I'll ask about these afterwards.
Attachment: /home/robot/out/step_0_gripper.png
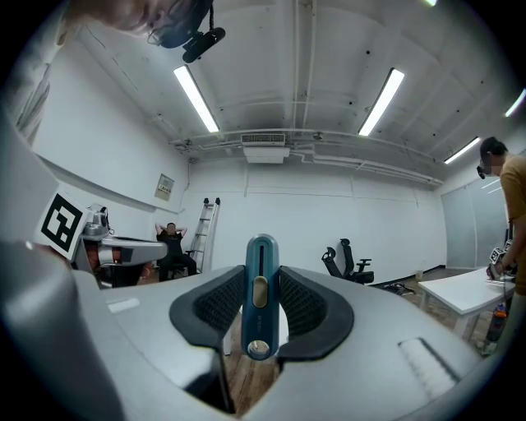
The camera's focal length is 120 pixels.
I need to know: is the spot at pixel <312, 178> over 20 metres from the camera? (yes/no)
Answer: No
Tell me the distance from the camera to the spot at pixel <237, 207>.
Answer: 8.88 metres
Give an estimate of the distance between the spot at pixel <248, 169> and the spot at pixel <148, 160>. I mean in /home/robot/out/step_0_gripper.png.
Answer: 7.16 metres
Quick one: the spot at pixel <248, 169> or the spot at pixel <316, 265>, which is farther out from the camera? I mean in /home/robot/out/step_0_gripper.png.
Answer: The spot at pixel <248, 169>
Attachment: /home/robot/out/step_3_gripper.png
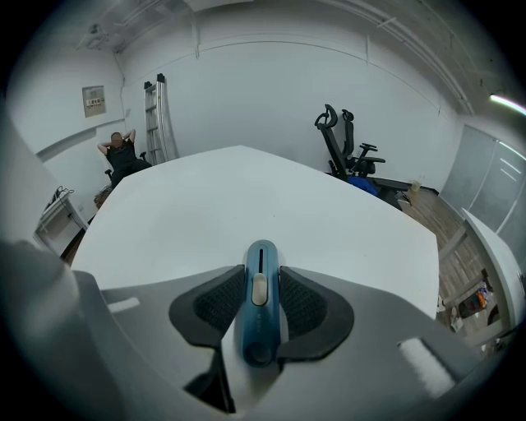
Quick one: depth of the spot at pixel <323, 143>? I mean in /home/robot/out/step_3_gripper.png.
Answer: 5.65 metres
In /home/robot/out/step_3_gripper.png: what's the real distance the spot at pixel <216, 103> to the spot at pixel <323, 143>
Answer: 5.57 metres
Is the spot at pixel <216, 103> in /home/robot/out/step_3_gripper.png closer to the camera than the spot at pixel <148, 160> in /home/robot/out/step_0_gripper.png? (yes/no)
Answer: Yes
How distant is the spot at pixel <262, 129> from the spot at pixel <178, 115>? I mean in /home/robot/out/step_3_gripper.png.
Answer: 4.40 metres
